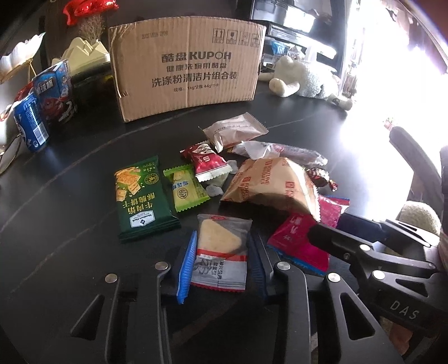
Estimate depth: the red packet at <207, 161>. 6.0 in
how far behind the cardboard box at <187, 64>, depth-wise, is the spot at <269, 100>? 5.0 in
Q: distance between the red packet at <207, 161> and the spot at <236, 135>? 2.1 in
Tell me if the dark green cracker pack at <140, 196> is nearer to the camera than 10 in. yes
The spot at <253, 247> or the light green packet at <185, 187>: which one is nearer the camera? the spot at <253, 247>
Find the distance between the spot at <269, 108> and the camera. 11.3 in
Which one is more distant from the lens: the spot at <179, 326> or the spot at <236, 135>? the spot at <236, 135>
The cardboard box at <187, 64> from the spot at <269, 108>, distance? 6.6 in
